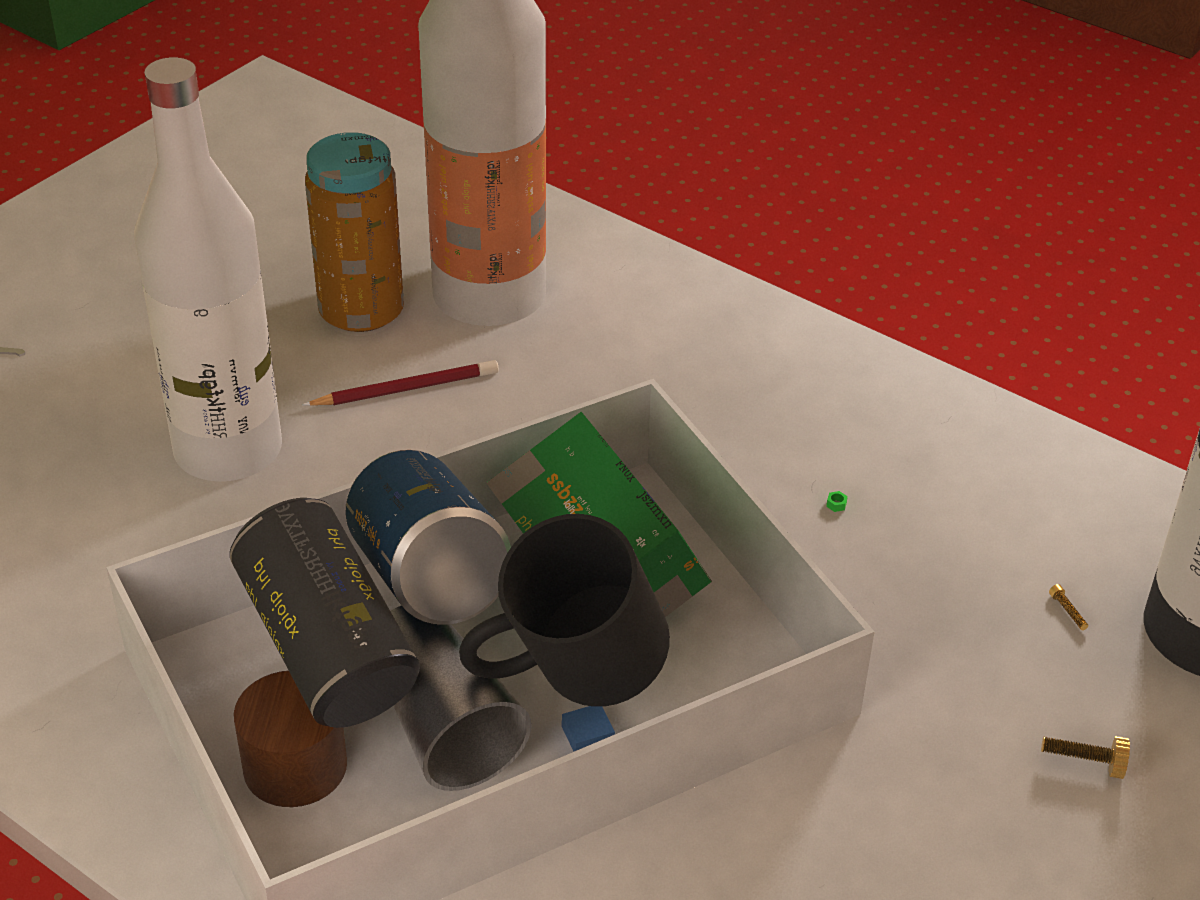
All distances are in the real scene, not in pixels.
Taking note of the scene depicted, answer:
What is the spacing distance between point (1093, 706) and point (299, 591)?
492 mm

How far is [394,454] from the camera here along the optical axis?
1.183 m

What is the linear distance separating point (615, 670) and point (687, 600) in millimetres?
173

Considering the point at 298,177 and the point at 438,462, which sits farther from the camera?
the point at 298,177

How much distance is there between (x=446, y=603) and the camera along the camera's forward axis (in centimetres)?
111.5

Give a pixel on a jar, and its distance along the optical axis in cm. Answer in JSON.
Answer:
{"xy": [354, 231], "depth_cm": 136.8}

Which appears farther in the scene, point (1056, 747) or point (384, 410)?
point (384, 410)

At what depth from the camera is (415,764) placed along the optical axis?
113.1 centimetres

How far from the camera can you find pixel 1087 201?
2.693 m

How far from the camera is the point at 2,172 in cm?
270.0

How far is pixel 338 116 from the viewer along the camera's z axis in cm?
165.7

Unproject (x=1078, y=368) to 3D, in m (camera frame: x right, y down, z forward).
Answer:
(0.607, -0.103, 2.418)

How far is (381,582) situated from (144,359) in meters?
0.299

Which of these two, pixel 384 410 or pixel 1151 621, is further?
pixel 384 410

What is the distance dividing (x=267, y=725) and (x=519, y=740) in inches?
5.77

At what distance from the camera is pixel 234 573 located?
1.197 m

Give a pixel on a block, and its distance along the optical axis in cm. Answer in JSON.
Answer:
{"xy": [586, 726], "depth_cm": 113.9}

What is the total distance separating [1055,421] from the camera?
1.375 meters

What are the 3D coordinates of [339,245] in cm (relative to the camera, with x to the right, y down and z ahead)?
(-18.8, -14.8, 137.7)
